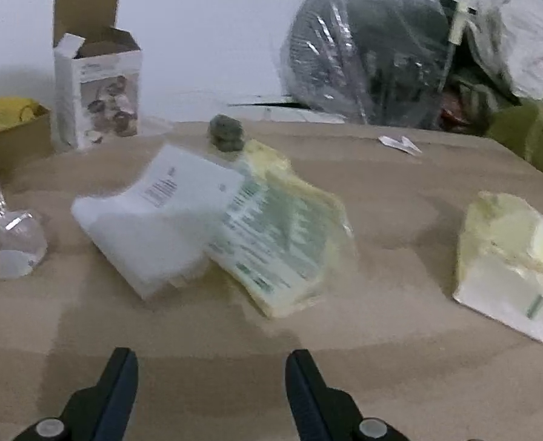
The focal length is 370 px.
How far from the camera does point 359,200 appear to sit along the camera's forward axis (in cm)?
35.7

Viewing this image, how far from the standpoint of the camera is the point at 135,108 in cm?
44.5

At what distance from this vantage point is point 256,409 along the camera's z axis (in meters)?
0.161

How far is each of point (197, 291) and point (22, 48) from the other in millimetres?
649

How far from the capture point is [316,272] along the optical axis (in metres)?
0.212

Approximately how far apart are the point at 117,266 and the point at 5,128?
0.923 ft

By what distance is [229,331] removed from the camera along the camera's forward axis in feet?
0.665

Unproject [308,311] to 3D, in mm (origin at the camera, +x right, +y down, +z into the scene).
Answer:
(23, 55, 223)

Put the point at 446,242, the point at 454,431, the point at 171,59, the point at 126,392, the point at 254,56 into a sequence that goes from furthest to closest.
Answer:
the point at 254,56, the point at 171,59, the point at 446,242, the point at 454,431, the point at 126,392

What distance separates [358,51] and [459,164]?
0.351 metres

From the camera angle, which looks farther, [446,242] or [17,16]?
[17,16]

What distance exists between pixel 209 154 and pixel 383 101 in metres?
0.428

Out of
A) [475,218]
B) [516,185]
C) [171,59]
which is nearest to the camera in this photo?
[475,218]

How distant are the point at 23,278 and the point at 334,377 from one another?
21.6cm

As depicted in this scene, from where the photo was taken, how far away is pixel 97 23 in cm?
41.1

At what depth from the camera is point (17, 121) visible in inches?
14.88

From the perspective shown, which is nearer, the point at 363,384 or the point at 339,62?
the point at 363,384

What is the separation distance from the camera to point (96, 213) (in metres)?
0.258

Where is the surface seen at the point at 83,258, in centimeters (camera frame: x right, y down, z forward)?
(-13.6, 2.7, 24.5)

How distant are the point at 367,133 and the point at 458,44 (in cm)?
43.3

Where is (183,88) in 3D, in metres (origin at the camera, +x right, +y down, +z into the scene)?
(-0.180, -0.289, 0.749)

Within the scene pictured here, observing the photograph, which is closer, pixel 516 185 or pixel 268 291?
pixel 268 291

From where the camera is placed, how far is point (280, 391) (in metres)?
0.172
